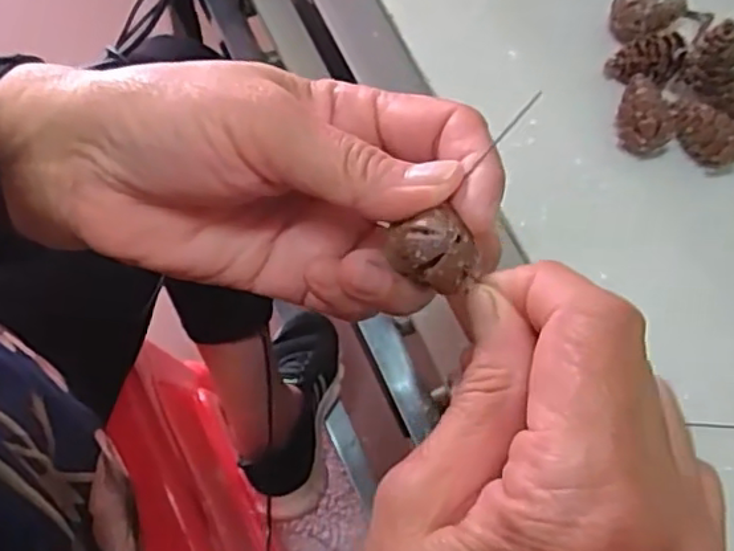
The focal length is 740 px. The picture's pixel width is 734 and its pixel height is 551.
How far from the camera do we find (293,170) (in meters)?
0.20

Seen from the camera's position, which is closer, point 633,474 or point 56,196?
point 633,474

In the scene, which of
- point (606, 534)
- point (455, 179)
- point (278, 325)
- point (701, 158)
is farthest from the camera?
point (278, 325)

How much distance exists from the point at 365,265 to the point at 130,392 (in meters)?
0.39

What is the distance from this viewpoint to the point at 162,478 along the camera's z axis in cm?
53.1

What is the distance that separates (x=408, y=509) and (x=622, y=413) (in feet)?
0.16

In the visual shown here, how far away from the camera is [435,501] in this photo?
0.509 ft

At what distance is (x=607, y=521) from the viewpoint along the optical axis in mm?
127

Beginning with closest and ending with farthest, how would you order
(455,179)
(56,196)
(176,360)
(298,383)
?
1. (455,179)
2. (56,196)
3. (176,360)
4. (298,383)

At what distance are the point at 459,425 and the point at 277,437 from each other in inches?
25.00

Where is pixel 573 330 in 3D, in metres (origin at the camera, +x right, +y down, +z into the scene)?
(0.042, 0.011, 0.150)

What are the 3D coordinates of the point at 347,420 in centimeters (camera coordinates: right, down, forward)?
(-2.4, 18.5, 94.2)

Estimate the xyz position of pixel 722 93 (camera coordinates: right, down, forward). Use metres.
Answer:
(0.157, -0.081, 0.327)

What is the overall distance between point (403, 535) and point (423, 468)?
1.6cm

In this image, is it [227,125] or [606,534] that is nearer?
[606,534]

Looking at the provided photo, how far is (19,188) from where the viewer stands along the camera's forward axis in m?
0.22

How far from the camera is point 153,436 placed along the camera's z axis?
543mm

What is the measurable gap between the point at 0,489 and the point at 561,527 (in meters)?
0.20

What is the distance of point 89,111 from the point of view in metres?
0.20

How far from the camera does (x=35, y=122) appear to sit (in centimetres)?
21.3

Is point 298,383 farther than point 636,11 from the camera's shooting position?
Yes

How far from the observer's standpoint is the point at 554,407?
143 millimetres

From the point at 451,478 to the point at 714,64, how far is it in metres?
0.25
